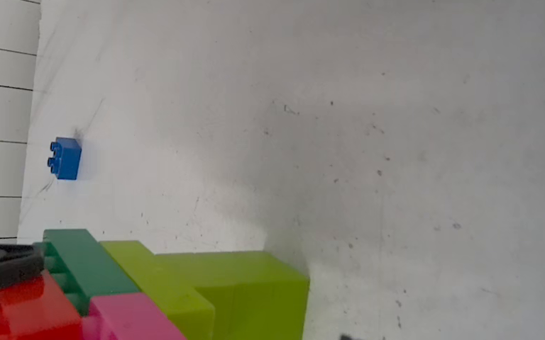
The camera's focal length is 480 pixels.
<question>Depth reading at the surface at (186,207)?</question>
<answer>293 millimetres</answer>
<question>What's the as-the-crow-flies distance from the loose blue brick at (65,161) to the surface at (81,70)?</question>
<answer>95 millimetres</answer>
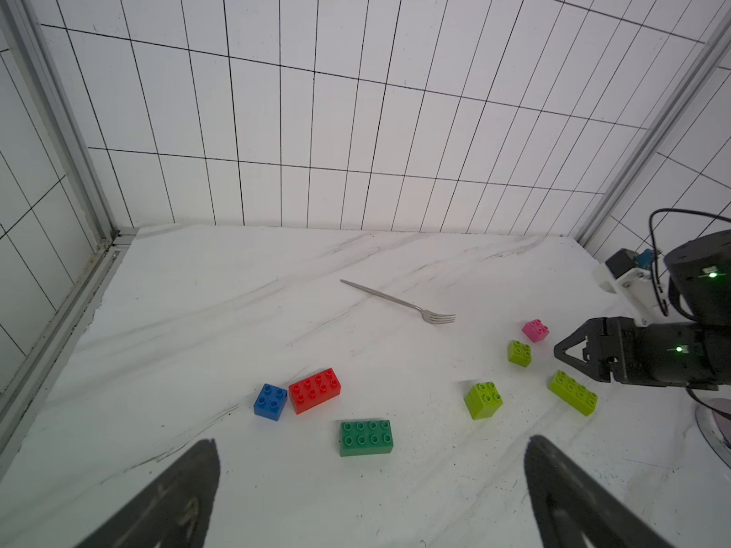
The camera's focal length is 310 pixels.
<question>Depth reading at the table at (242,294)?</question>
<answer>499 millimetres</answer>
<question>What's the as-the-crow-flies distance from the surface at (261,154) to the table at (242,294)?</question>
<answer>268 millimetres</answer>
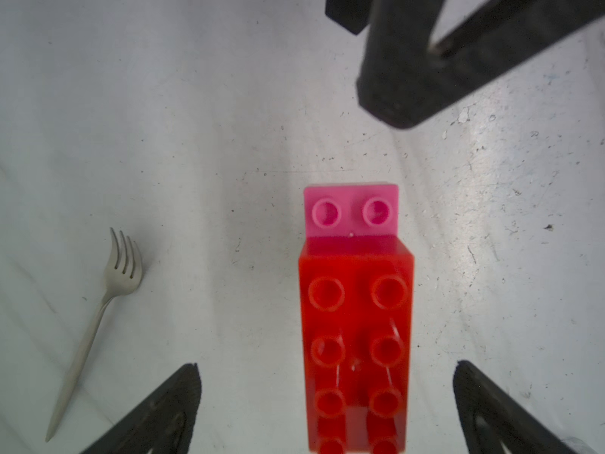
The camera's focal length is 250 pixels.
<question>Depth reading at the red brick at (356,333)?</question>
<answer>72 millimetres</answer>
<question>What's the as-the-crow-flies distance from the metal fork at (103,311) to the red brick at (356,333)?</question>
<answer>205 millimetres</answer>
